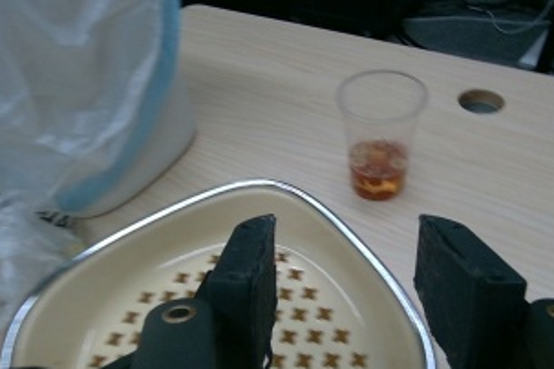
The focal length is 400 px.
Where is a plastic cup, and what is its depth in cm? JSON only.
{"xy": [381, 95], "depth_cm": 33.5}
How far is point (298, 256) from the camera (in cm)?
30.5
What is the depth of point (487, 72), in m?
0.48
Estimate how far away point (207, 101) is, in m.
0.49
